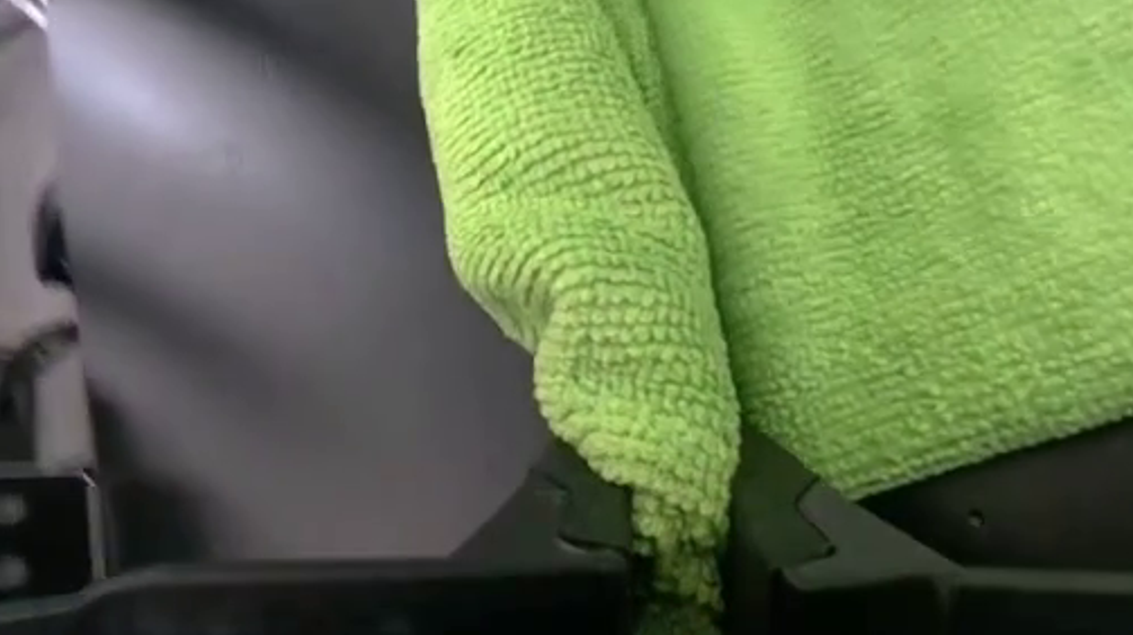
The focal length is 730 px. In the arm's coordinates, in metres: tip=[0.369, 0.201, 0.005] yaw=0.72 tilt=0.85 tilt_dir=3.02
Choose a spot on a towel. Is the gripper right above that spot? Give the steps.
Towel: at (676, 464)
Where the gripper would land: (663, 406)
Gap right in the picture: about 0.018 m
Gap up in the picture: about -0.008 m
Picture right, in the arm's axes = (cos(yaw), sin(yaw)) = (cos(0.72), sin(0.72)) = (0.752, 0.659)
Picture up, in the arm's axes = (-sin(yaw), cos(yaw)) = (-0.659, 0.752)
Move = gap right * picture right + gap up * picture up = 0.018 * (0.752, 0.659) + (-0.008) * (-0.659, 0.752) = (0.019, 0.006) m
Goal = tip + move = (0.369, 0.201) + (0.019, 0.006) = (0.388, 0.207) m
Distance to move = sqrt(0.019^2 + 0.006^2) = 0.01992 m
Lined up (within 0.02 m)? 0.01992 < 0.02, so yes
